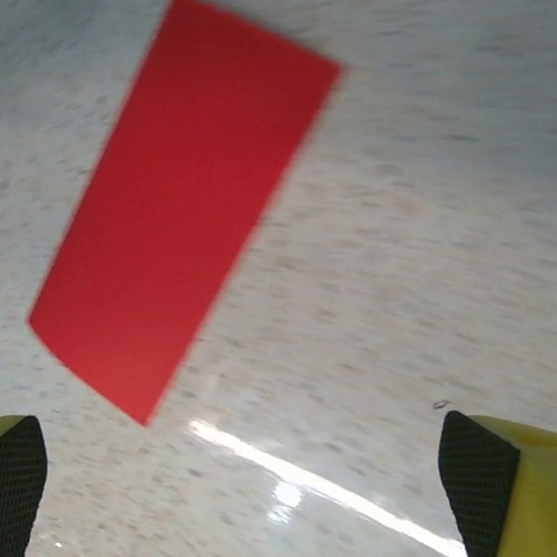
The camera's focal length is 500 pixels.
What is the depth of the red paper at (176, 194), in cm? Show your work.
Physical size ≈ 19.6 cm
Edge pixels: (84, 380), (260, 28)
Apparent size = √((260 − 84)² + (380 − 28)²) = 394 px
Depth = focal length × physical size / apparent size = 500 × 19.6 / 394 = 24.9 cm
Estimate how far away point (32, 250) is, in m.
0.286
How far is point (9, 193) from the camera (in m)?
0.296
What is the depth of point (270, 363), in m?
0.217
